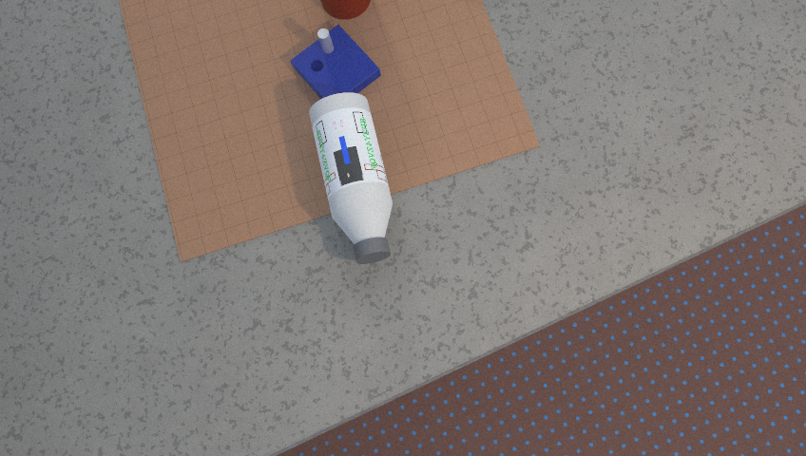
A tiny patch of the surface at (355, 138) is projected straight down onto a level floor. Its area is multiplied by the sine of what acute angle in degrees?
68
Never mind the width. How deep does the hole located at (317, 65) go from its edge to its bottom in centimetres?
0.7
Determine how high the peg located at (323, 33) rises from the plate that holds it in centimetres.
2.7
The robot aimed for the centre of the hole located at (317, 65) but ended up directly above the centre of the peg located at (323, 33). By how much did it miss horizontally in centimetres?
2.0
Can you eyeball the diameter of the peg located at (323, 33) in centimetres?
1.1
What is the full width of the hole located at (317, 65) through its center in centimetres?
1.2
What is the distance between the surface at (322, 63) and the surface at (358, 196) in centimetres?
16.0
